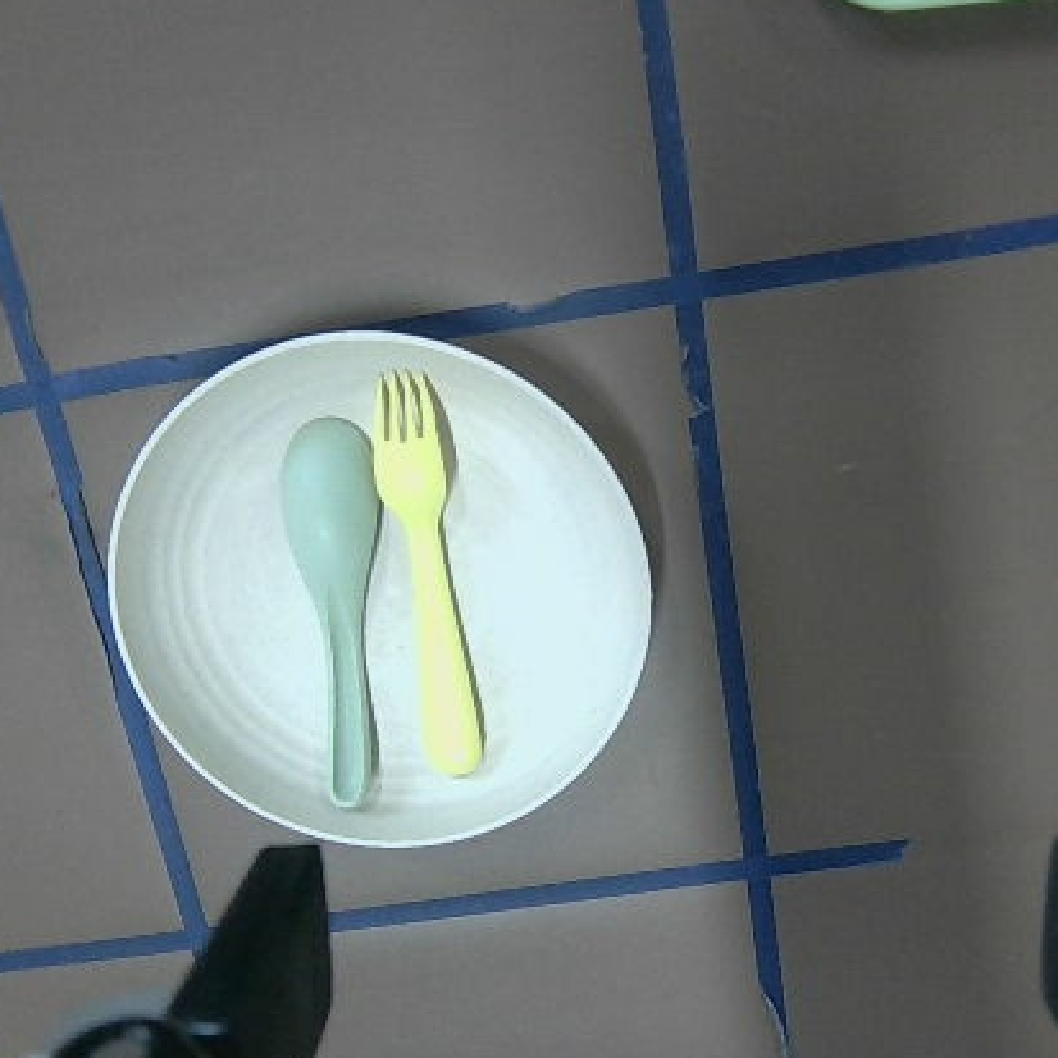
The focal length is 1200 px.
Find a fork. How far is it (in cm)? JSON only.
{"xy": [408, 462], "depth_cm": 43.1}
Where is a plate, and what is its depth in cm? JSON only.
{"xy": [552, 572], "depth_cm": 46.2}
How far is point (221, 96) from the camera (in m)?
0.411
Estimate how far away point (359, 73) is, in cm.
40.8
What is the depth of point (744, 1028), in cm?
52.4
